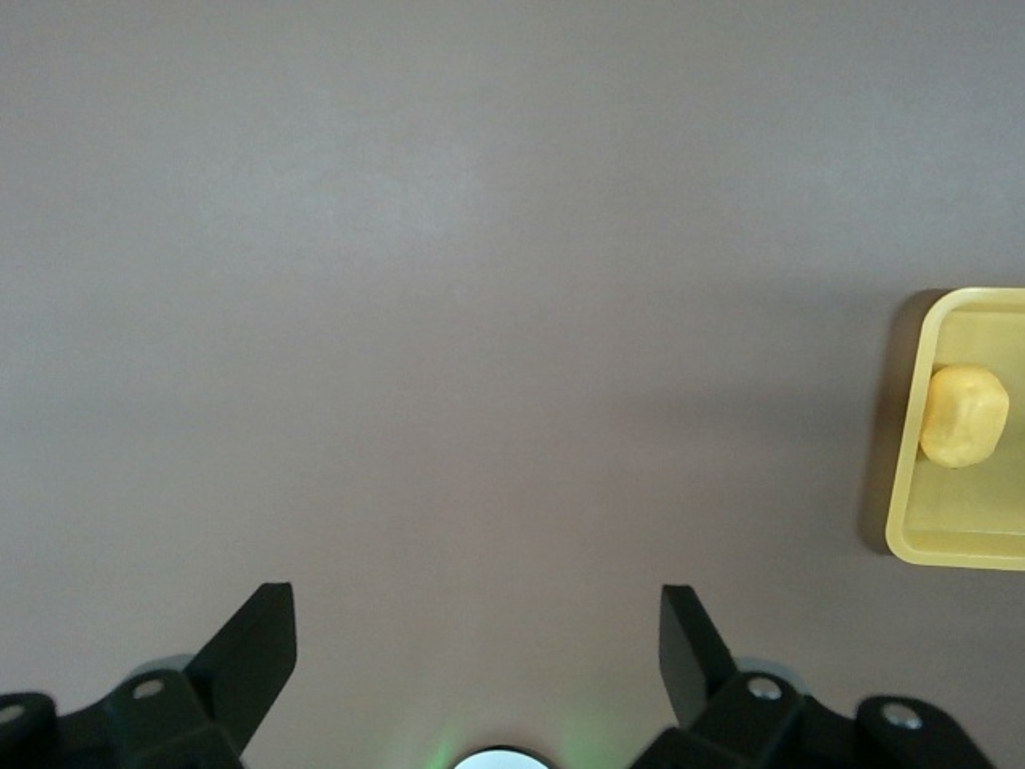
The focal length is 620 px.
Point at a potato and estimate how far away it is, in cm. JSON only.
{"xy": [963, 414], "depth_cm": 53.2}
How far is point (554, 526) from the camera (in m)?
0.641
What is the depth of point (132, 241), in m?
0.617
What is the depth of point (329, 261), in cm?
60.0
